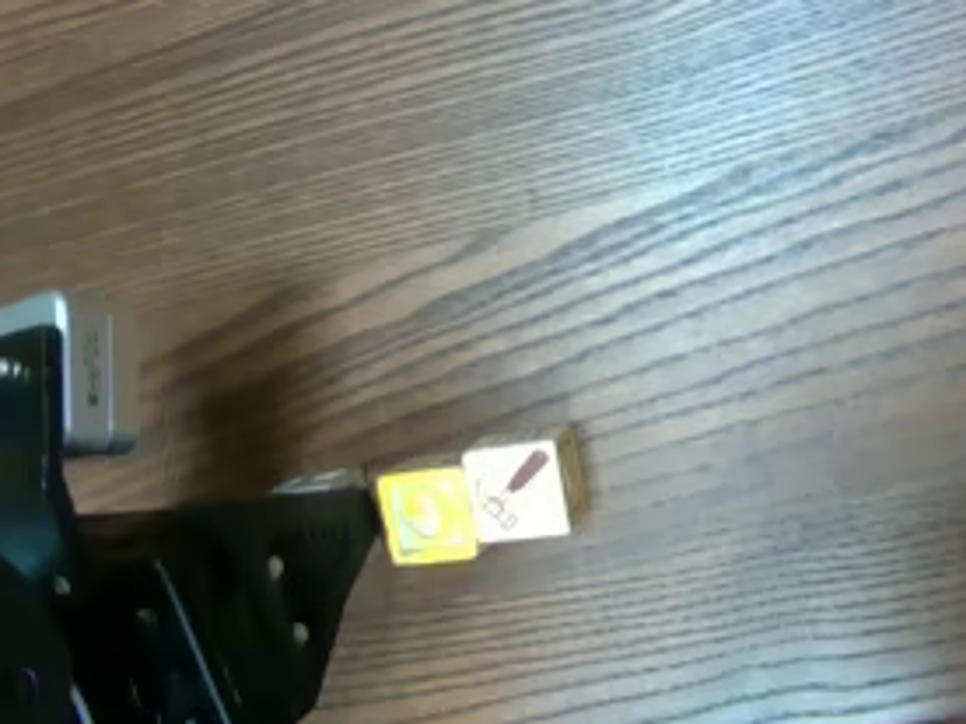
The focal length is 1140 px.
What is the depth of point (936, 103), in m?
0.327
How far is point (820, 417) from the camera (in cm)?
35.2
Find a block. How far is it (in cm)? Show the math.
Location: (421, 491)
Edges: (416, 465), (437, 561)
Size in pixels = √((437 - 416)² + (561 - 465)²) = 98 px
Physical size ≈ 3.2 cm
Distance from the camera = focal length × physical size / size in pixels = 1140 × 3.2 / 98 = 37.2 cm
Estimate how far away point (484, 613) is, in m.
0.395
